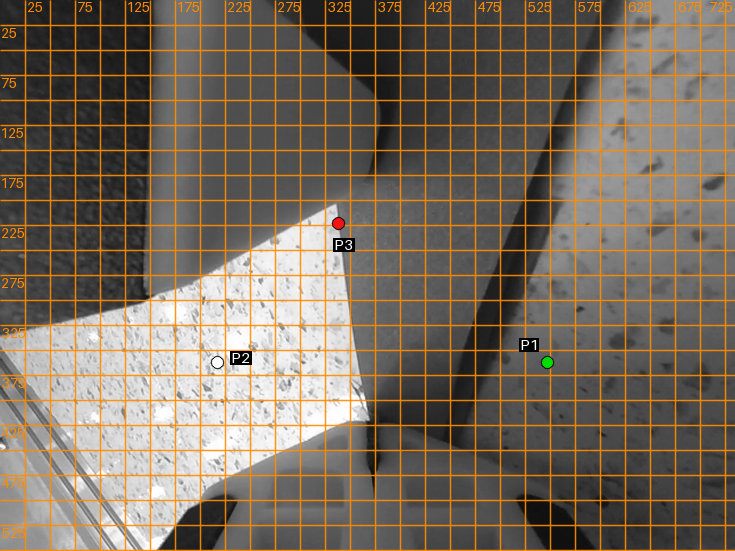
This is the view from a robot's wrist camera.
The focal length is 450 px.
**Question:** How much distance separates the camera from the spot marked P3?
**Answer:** Estimated at 87 millimetres.

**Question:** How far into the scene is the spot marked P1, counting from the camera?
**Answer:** Depth: 69 millimetres.

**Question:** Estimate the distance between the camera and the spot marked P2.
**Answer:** Its depth is about 125 millimetres.

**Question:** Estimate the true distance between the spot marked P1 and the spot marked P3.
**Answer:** About 45 millimetres.

